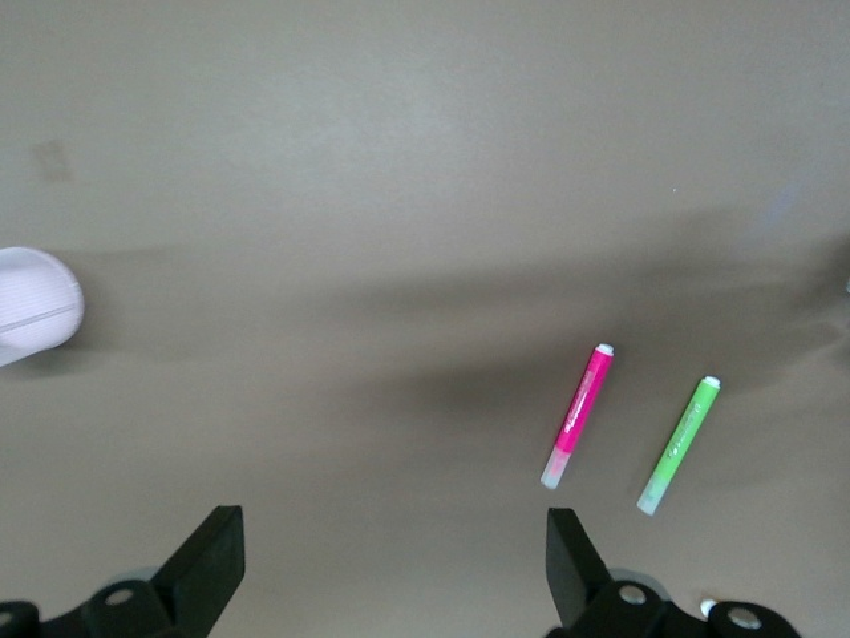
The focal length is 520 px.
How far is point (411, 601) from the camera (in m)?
0.477
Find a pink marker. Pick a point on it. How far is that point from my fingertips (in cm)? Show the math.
Where the fingertips would meet: pixel (396, 519), depth ≈ 16.4 cm
Pink marker: pixel (603, 355), depth ≈ 41.6 cm
Forward = object depth − fingertip depth = 41.6 − 16.4 = 25.2 cm
Right of the fingertips ≈ 15.1 cm
Down from the fingertips ≈ -3.7 cm
Straight-line distance = √(forward² + right² + down²) = √(25.2² + 15.1² + (-3.7)²) = 29.6 cm
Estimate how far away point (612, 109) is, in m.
0.378
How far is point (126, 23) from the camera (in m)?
0.357
